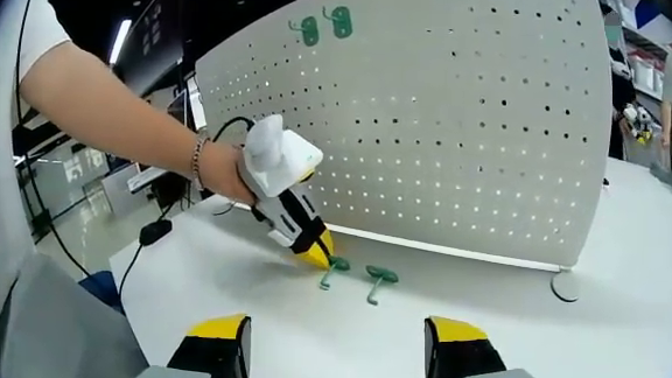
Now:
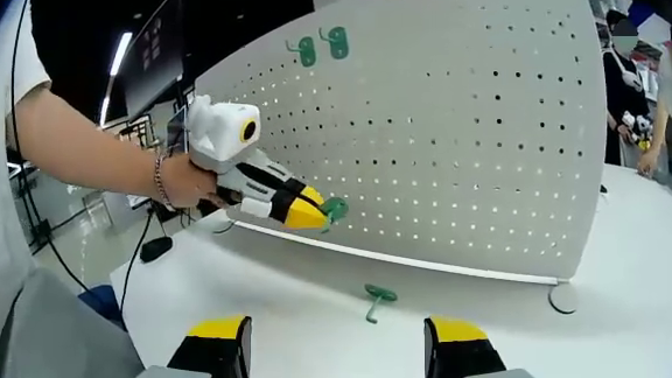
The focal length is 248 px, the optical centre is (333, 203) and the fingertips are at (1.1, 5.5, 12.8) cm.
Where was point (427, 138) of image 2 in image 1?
[431, 118]
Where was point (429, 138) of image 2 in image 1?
[434, 118]
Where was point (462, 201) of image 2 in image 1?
[465, 183]
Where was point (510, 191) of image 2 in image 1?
[514, 175]
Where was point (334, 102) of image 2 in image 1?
[337, 80]
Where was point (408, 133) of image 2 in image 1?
[413, 113]
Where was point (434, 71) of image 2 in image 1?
[440, 51]
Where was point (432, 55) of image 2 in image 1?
[437, 35]
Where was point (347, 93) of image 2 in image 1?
[350, 72]
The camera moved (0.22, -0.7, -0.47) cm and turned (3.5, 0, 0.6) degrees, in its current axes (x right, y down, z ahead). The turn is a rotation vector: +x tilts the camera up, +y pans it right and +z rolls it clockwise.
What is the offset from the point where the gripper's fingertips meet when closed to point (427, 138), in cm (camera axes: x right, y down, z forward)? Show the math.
Match in image 1: (431, 118)
Lens distortion: small
With the camera's turn undone = (431, 118) rotated by (-3.5, 0, -0.6) degrees = (428, 134)
Disparity in y = 134 - 138 = -4 px, too small to triangulate
Depth ≈ 26.3 cm
Right of the camera ≈ 10.9 cm
Down from the camera ≈ -7.6 cm
From the fingertips = (right, down, depth) - fingertips = (10.9, -7.6, 26.3) - (1.1, 5.5, 12.8) = (9.8, -13.1, 13.5) cm
Between the fingers? no
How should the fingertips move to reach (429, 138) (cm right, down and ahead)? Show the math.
Match in image 1: (434, 118)
Lens distortion: too large to triangulate
Depth ≈ 26.2 cm
Right of the camera ≈ 11.1 cm
Down from the camera ≈ -7.6 cm
From the fingertips = (right, down, depth) - fingertips = (11.1, -7.6, 26.2) - (1.1, 5.5, 12.8) = (10.0, -13.1, 13.4) cm
Between the fingers? no
